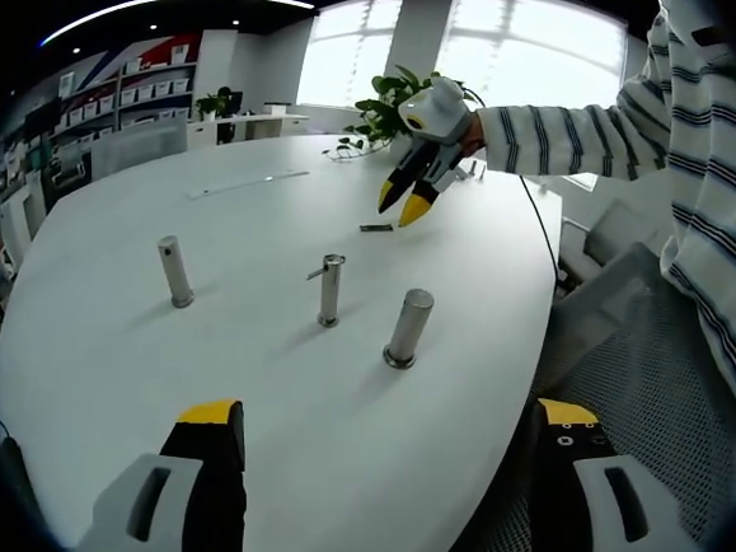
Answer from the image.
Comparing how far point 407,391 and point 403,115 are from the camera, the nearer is point 407,391.
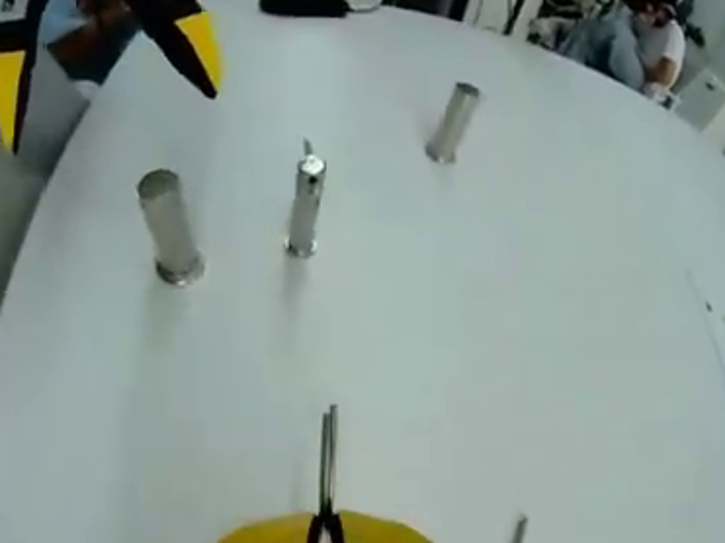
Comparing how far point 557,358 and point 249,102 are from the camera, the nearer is point 557,358.
